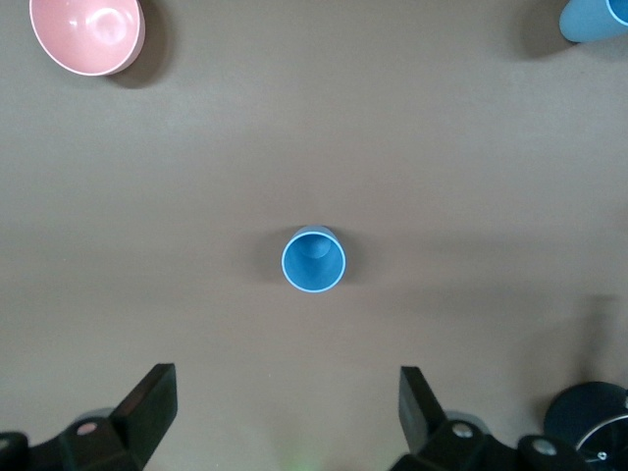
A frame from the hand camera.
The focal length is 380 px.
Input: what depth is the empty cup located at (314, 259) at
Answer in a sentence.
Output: I'd say 22.5 inches.
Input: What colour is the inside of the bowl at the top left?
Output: Pink
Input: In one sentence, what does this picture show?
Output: Black gripper fingers point towards a plain grey surface with a blue cup in the middle, a bowl at the top left, another blue cup at the top right and a dark rounded object at the bottom right.
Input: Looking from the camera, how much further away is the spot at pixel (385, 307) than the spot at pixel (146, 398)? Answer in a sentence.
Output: The gap is 18.4 inches.
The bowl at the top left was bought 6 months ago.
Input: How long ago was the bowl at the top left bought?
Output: 6 months ago
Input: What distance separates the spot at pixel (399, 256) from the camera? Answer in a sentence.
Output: It's about 22.5 inches away.
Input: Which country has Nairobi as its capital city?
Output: Kenya
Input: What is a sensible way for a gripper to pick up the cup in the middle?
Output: Gently, by its rim
